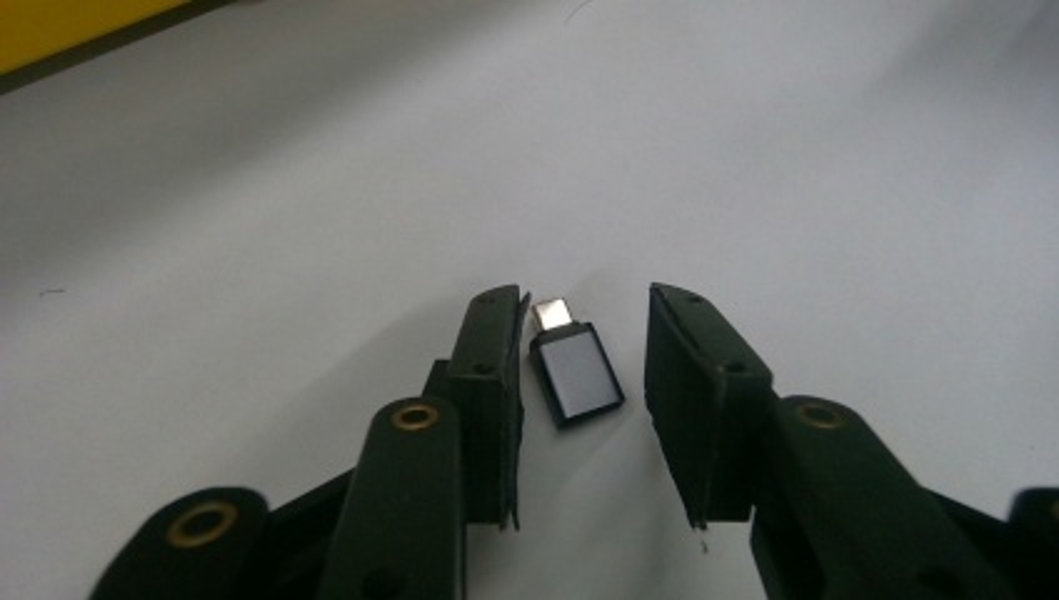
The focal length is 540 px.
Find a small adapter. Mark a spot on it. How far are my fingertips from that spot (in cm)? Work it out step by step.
Where the fingertips would meet: pixel (576, 336), depth ~ 11.4 cm
Small adapter: pixel (568, 356), depth ~ 11.2 cm
Forward = object depth - fingertip depth = 11.2 - 11.4 = -0.2 cm
Right of the fingertips ~ -0.2 cm
Down from the fingertips ~ 0.4 cm
Straight-line distance = sqrt(forward**2 + right**2 + down**2) = sqrt((-0.2)**2 + (-0.2)**2 + 0.4**2) = 0.5 cm
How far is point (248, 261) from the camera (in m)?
0.12
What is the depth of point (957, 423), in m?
0.12
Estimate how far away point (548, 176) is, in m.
0.14
